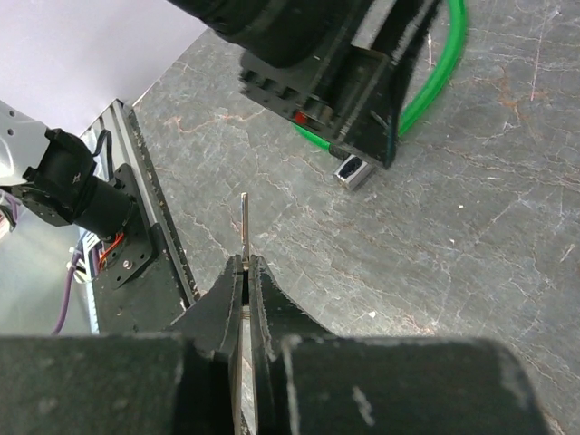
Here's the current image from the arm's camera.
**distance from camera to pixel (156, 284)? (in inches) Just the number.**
15.9

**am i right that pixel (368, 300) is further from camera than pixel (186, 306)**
No.

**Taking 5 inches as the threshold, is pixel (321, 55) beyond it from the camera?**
Yes.

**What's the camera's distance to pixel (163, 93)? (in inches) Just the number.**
23.6

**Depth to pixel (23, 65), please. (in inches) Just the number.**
23.0

